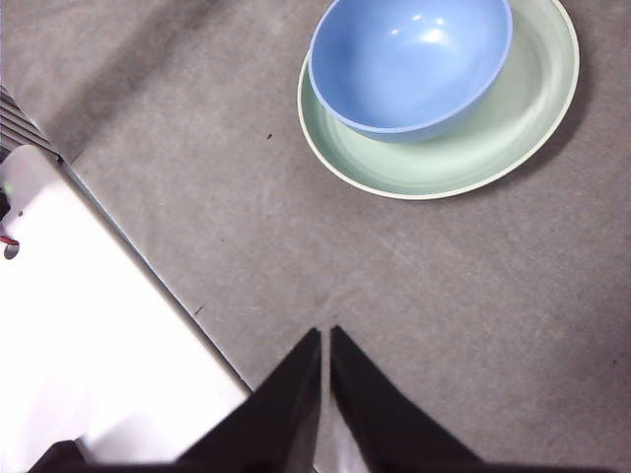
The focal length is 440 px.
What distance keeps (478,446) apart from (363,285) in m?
0.123

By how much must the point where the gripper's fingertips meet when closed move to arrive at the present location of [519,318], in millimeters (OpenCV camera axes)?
(123, 23, 159)

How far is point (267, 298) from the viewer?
340 millimetres

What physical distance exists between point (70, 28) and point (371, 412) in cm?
58.8

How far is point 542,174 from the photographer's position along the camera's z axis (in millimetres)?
303

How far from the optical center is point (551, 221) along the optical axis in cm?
29.2

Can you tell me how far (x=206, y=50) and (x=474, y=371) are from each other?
0.371m

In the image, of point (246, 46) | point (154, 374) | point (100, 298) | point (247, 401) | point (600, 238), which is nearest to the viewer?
point (247, 401)

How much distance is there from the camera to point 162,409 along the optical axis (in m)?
0.339

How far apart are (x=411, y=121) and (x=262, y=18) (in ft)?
0.634

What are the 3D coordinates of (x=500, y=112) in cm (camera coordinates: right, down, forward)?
(12.6, -8.7, 31.8)

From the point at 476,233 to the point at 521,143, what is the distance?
0.068 metres

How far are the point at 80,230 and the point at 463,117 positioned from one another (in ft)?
1.143

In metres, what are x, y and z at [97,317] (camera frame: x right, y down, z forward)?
(-0.193, 0.071, 0.381)

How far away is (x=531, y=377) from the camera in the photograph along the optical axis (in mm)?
271

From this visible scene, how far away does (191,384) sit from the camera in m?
0.337

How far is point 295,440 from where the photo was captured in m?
0.079

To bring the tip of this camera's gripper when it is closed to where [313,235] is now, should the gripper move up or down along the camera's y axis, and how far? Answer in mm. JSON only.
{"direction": "up", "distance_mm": 30}

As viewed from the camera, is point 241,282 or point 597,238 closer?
point 597,238

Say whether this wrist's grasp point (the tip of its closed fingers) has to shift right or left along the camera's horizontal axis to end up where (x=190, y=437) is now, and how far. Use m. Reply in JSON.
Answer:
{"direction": "left", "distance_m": 0.098}

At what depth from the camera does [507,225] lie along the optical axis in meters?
0.300

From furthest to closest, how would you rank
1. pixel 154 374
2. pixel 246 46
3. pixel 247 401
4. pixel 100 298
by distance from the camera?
pixel 246 46 → pixel 100 298 → pixel 154 374 → pixel 247 401

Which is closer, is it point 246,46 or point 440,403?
point 440,403

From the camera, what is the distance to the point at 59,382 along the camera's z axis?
0.374 metres

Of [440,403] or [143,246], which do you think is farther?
[143,246]

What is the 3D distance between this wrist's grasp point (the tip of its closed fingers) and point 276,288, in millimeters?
220

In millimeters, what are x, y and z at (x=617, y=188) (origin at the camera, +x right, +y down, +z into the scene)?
(189, -30, 286)
